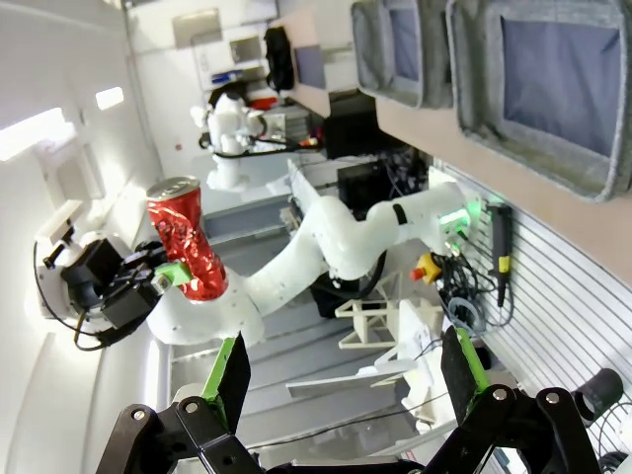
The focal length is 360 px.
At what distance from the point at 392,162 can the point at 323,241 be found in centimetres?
195.8

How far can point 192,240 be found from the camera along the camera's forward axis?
31.5 centimetres

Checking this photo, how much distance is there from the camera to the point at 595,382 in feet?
1.58

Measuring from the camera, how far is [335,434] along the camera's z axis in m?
2.93

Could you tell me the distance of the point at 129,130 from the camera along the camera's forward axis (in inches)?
171.49

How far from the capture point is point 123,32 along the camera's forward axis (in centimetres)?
445.4

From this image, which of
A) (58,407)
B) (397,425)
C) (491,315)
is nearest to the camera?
(491,315)

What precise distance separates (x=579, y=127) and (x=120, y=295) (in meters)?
0.56

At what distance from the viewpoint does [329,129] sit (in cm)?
183.0

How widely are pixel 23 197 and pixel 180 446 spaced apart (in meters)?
2.35

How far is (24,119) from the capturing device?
1761 millimetres

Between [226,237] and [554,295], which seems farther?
[226,237]

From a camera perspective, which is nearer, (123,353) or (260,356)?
(123,353)

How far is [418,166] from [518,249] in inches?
73.14

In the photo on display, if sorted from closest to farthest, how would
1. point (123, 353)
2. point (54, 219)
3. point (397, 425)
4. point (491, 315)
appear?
point (54, 219) < point (491, 315) < point (123, 353) < point (397, 425)

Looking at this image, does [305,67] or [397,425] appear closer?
[305,67]

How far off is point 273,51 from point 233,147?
0.83 meters

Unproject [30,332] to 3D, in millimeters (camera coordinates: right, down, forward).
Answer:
(-1499, 450, 1475)

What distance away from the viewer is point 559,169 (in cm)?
37.6

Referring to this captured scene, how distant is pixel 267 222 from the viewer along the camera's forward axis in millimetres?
5667

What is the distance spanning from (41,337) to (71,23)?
3.08 meters

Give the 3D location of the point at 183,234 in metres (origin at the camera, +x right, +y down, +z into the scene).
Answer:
(-0.115, -0.012, 0.312)

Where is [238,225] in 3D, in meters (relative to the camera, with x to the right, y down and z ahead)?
(-1.148, -0.348, 5.616)
